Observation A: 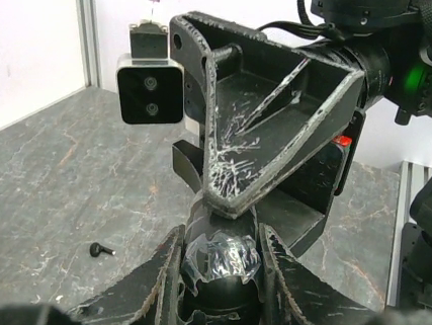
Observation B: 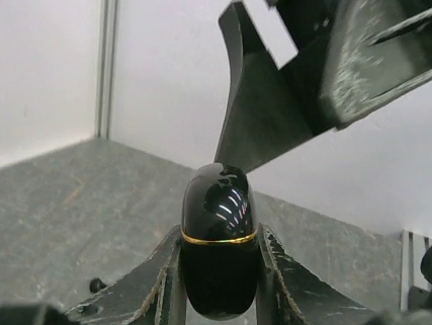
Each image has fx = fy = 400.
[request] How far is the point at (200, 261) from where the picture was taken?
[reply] 10.9 centimetres, roughly.
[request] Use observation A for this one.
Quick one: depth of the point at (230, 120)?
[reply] 15.8 centimetres.
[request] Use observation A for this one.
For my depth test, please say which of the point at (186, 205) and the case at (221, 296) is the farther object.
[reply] I think the point at (186, 205).
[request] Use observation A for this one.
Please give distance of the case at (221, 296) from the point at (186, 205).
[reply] 50.2 centimetres or so.
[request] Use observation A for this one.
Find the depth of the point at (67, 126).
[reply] Looks like 78.0 centimetres.
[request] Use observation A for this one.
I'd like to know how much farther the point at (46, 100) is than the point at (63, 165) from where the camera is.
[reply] About 19.8 centimetres.
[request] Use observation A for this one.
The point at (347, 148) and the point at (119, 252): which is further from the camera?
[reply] Looks like the point at (119, 252).
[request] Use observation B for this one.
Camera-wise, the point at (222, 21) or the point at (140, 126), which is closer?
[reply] The point at (222, 21) is the nearer one.
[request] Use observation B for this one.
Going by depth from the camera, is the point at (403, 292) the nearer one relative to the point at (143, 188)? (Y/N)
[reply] Y.
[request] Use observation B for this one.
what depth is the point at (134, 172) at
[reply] 80.9 centimetres from the camera.
